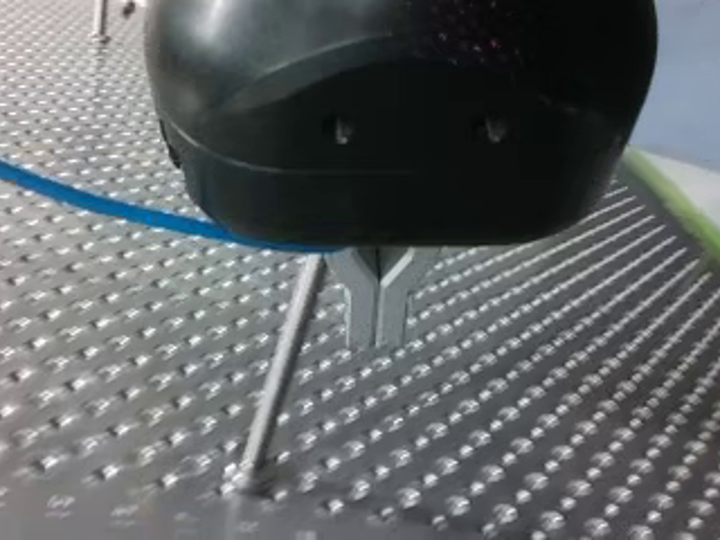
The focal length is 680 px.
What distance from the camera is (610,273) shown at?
0.506 metres

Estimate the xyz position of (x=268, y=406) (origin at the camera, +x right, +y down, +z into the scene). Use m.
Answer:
(-0.030, 0.045, 0.225)

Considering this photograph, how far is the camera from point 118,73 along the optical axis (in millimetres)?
562

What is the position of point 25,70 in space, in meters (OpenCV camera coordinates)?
(-0.252, -0.151, 0.509)

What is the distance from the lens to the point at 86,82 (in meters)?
0.526

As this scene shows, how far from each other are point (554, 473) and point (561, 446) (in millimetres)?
21

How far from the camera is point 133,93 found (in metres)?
0.533

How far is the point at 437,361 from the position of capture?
34.8 centimetres

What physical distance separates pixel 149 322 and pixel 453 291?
18.6cm

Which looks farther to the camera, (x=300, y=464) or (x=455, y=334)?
(x=455, y=334)

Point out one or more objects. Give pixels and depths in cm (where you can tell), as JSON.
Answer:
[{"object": "thin post", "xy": [280, 372], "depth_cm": 21.9}, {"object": "cable", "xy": [5, 169]}]

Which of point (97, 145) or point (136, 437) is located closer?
point (136, 437)

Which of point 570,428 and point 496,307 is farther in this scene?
point 496,307

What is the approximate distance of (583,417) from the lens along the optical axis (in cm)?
34.0

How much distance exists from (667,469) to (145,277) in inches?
10.32

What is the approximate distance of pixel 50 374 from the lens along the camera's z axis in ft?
0.845

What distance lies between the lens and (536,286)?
1.478 ft

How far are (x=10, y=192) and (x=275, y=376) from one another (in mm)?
227
